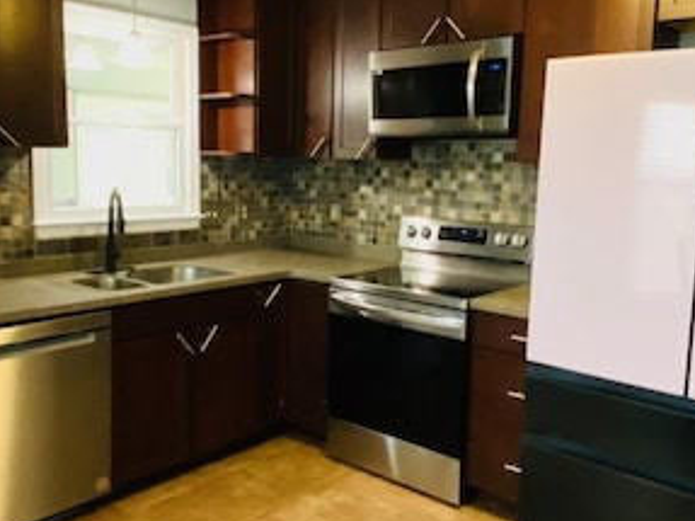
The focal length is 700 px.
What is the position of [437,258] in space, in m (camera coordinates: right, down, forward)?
(0.46, -0.02, 3.66)

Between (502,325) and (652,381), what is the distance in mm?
884

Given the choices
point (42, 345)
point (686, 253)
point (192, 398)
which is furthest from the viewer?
point (192, 398)

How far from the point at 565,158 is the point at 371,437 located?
1747 mm

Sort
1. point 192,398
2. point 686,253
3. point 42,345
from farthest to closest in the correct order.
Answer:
1. point 192,398
2. point 42,345
3. point 686,253

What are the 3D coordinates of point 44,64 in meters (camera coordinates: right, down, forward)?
(-1.21, -0.78, 2.73)

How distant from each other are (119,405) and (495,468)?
157 cm

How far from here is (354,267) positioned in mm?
3698

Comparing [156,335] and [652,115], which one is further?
[156,335]

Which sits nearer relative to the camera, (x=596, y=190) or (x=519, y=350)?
(x=596, y=190)

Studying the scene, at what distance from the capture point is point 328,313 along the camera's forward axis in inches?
135

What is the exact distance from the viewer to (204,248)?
3948mm

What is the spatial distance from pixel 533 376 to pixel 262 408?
1.73 meters

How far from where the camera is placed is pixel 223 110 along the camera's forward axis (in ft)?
12.6

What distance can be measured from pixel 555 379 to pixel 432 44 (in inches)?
71.3

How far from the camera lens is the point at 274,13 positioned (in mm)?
3726

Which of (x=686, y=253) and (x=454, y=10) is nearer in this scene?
(x=686, y=253)

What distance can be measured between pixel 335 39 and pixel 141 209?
4.48 ft

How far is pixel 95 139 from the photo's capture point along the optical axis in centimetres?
349

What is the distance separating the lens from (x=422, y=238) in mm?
3705

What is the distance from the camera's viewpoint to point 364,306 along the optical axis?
10.6ft

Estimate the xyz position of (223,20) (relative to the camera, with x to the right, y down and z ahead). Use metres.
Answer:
(-0.67, -1.29, 3.72)

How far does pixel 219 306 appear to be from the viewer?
10.7 feet
